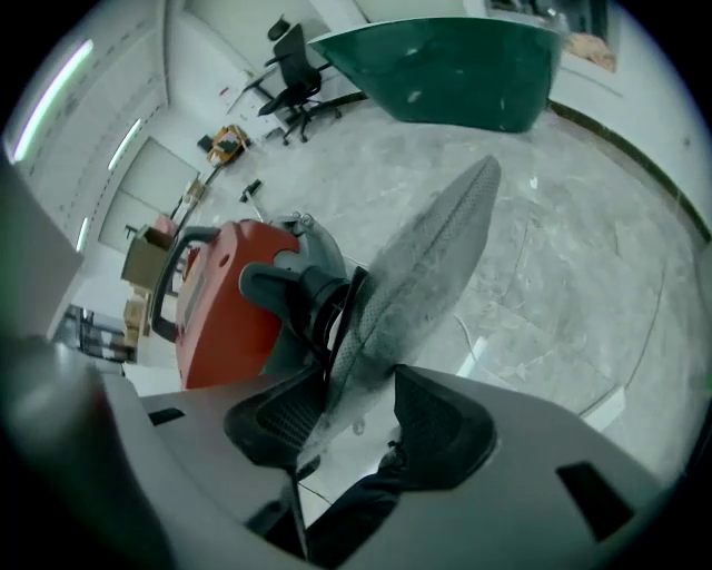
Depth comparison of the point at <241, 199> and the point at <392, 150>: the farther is the point at <241, 199>.
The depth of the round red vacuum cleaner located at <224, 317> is 106 millimetres.
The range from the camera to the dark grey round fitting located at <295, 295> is 127 millimetres.
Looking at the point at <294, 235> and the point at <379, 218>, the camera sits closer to the point at <294, 235>.
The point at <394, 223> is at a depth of 572 millimetres.
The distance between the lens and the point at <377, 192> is 651 millimetres.
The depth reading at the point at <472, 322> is 386 millimetres.
